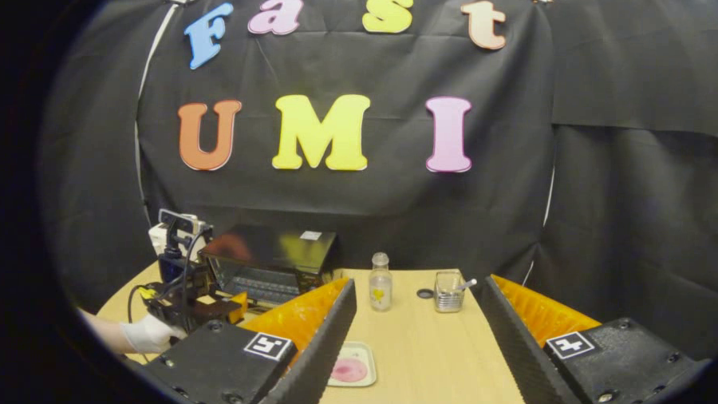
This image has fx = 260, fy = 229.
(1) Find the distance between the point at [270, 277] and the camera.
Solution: around 71.6 cm
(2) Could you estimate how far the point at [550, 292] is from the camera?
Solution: around 74.3 cm
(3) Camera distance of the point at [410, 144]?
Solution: around 85.9 cm
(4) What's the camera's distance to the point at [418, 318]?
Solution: around 60.7 cm
